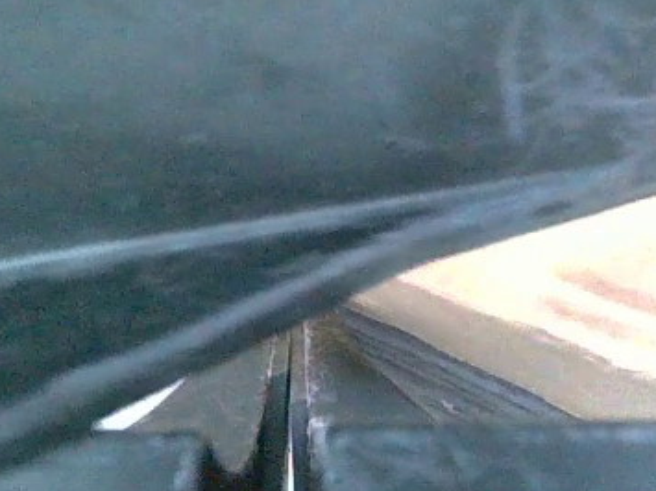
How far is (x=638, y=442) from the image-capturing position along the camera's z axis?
35 millimetres

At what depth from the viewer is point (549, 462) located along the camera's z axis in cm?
3.4

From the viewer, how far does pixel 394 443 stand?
35 mm

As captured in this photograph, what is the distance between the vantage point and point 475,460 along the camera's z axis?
0.034 metres
